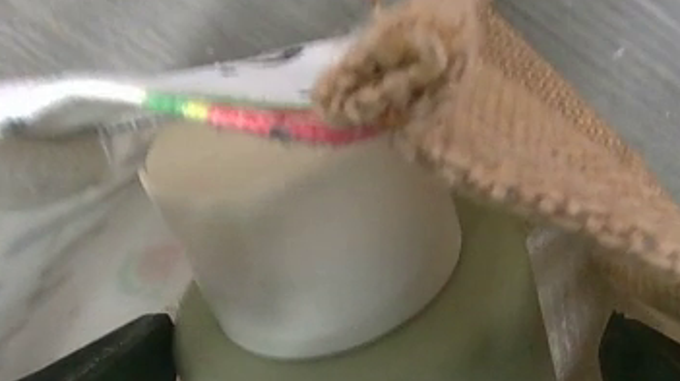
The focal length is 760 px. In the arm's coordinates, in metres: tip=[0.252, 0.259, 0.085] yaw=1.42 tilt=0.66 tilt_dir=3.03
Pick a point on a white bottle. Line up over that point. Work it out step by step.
White bottle: at (363, 358)
Spot straight below the gripper: (387, 333)
Gap right in the image ≈ -0.003 m
Gap up in the image ≈ 0.006 m, after correcting for the viewing angle (in raw pixels, the point is below the landing spot)
Image right, in the arm's axes = (cos(yaw), sin(yaw)) = (cos(1.42), sin(1.42)) = (0.150, 0.989)
Image up, in the arm's axes = (-sin(yaw), cos(yaw)) = (-0.989, 0.150)
Move = gap right × image right + gap up × image up = -0.003 × (0.150, 0.989) + 0.006 × (-0.989, 0.150) = (-0.006, -0.002) m
Target = tip + move = (0.252, 0.259) + (-0.006, -0.002) = (0.246, 0.257) m
Length of the move = √((-0.006)² + (-0.002)²) = 0.006 m
Lined up before moving (within 0.02 m)? 0.006 < 0.02, so yes
